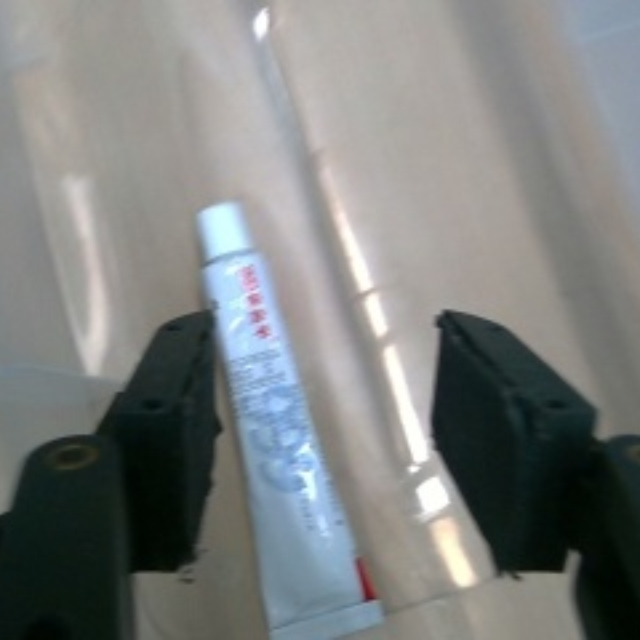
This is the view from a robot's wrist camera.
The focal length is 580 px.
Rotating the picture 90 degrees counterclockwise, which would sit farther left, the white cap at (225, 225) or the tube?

the white cap

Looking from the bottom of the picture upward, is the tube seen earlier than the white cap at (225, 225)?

yes

